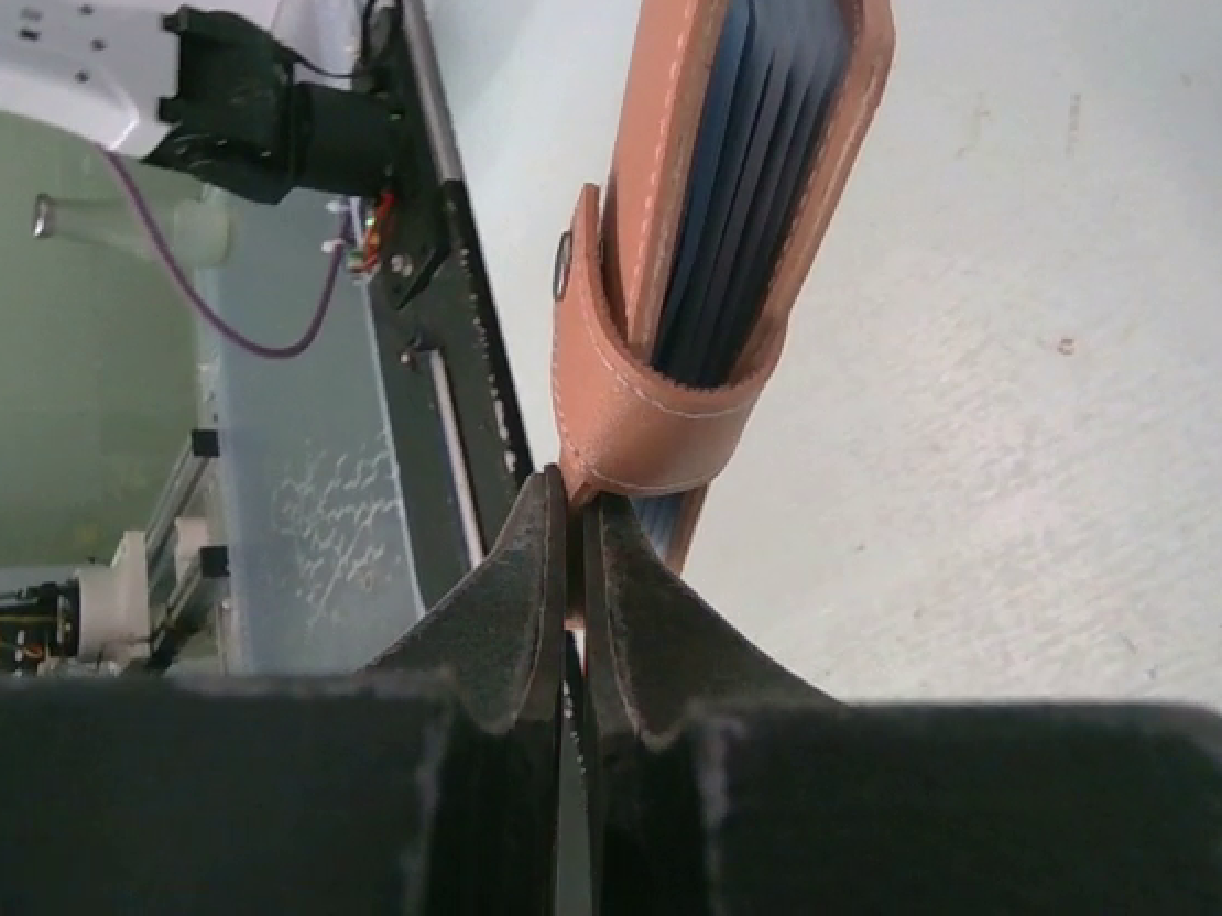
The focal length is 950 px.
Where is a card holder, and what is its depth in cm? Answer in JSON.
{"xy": [762, 45], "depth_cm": 8.8}
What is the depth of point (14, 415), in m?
1.651
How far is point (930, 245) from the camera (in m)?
0.277
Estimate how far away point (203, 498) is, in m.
0.963
